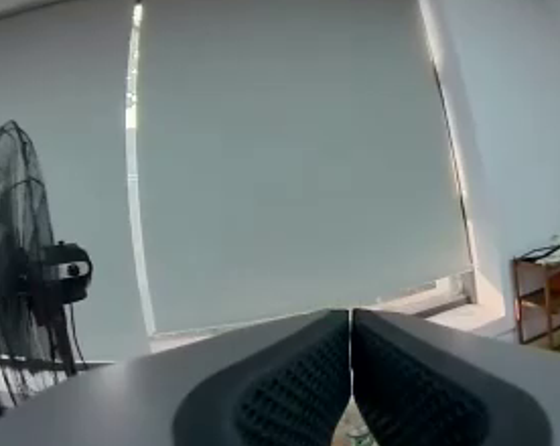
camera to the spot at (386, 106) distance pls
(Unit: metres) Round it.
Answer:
Close to 1.72 metres.
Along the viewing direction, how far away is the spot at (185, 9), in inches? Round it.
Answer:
Roughly 66 inches from the viewpoint.
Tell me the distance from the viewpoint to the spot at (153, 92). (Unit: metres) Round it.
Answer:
1.69 metres.
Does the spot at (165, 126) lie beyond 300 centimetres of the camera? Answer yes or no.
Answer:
no
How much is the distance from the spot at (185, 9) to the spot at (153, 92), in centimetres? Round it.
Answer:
~59 centimetres
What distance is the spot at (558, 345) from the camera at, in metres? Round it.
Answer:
I'd estimate 1.54 metres.
